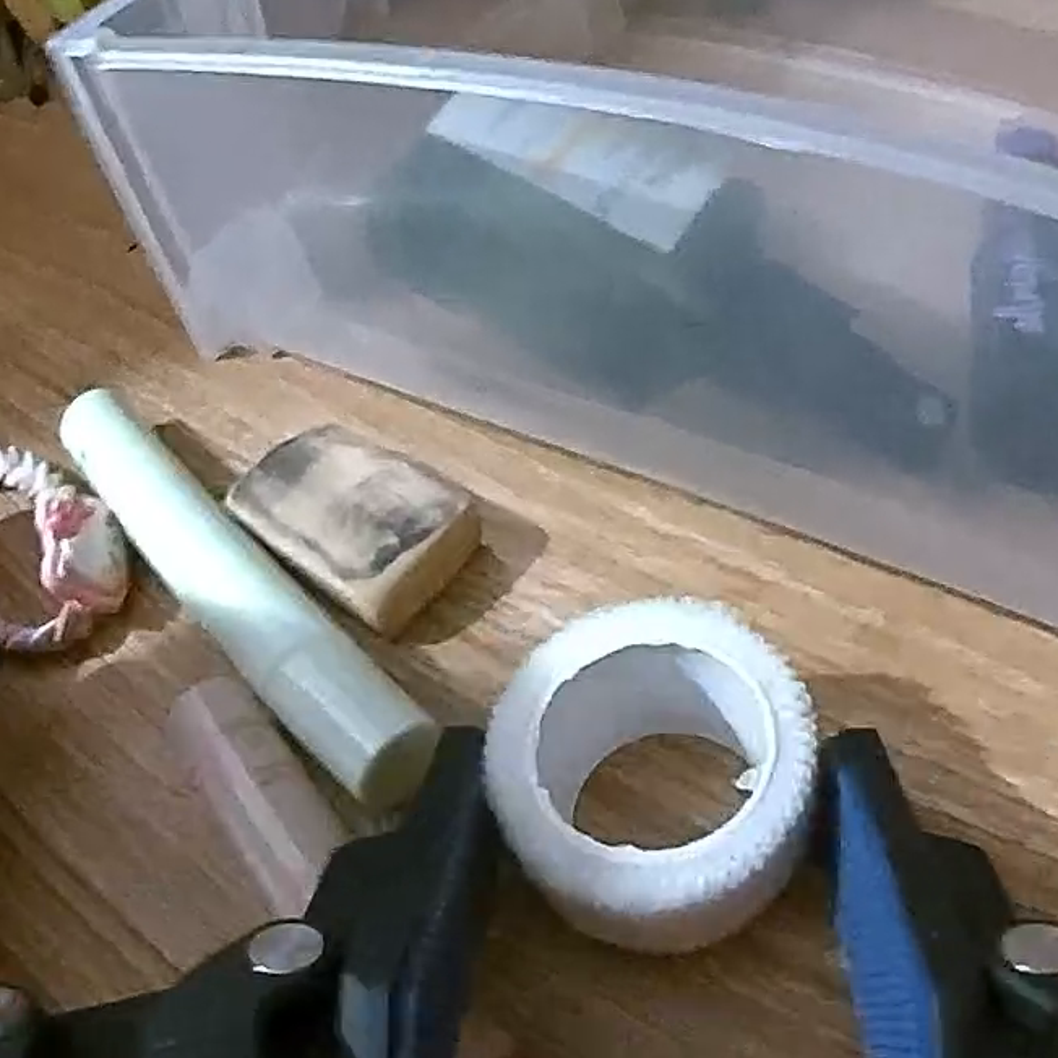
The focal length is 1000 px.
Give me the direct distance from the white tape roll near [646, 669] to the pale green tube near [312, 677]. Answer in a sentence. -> A straight line from the white tape roll near [646, 669] to the pale green tube near [312, 677] would be 47 mm long.
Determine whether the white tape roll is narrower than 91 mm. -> yes
